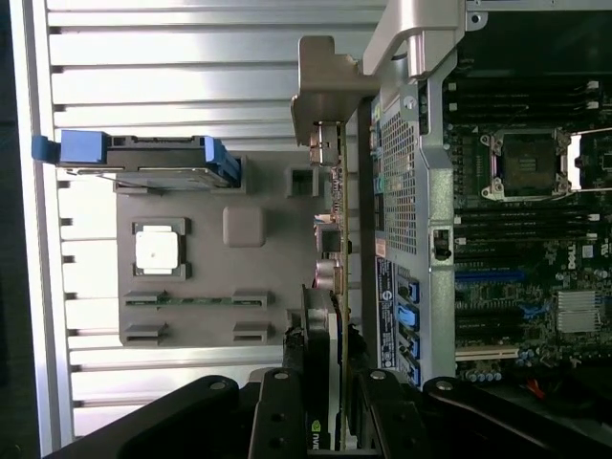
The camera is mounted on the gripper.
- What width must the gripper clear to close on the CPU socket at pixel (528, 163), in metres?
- 0.082 metres
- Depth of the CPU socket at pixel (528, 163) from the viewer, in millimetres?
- 395 millimetres
